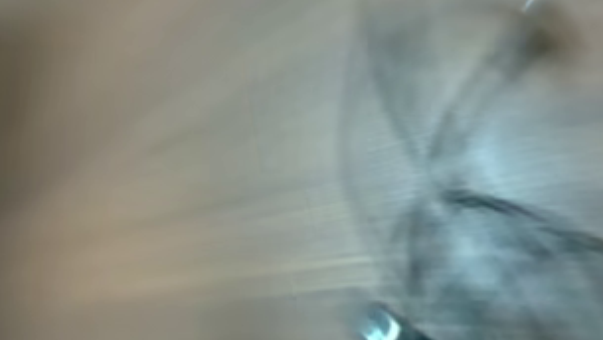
The distance between the camera and the spot at column 422, row 226 comes out to 240 millimeters.
The spot at column 392, row 315 and the spot at column 242, row 151 sit about 129 millimeters from each other.
From the viewpoint of this photo, the spot at column 301, row 265 is 294 millimeters away.
